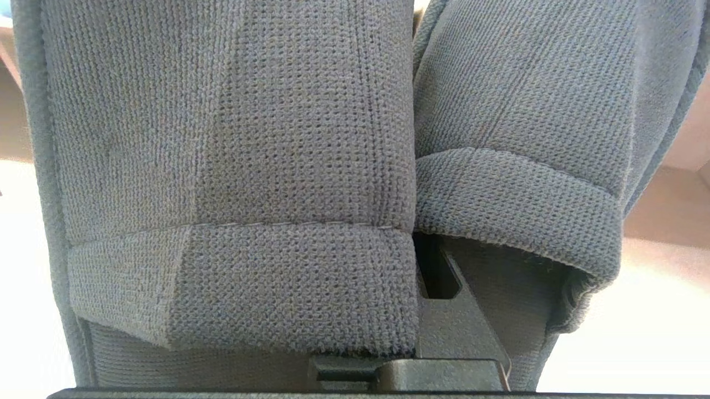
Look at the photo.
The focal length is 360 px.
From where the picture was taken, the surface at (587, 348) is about 829 millimetres away.
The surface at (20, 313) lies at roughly 724 millimetres from the camera.
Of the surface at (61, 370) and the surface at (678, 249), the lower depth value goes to the surface at (61, 370).
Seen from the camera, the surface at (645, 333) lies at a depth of 874 millimetres.
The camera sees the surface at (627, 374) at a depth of 800 millimetres.
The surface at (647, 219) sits 1145 millimetres from the camera.
